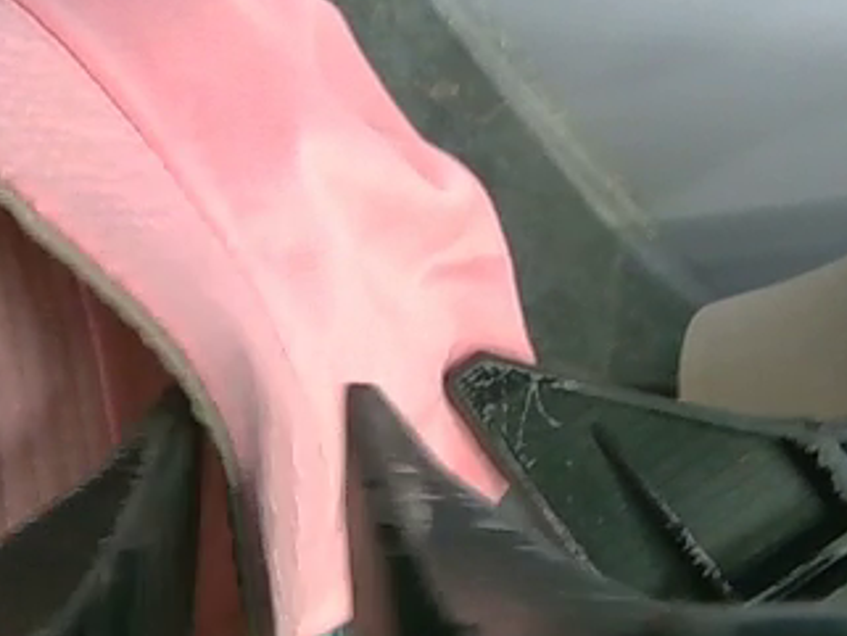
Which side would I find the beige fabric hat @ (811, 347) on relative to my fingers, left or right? Right
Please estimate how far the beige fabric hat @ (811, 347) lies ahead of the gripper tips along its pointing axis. Approx. 153 millimetres
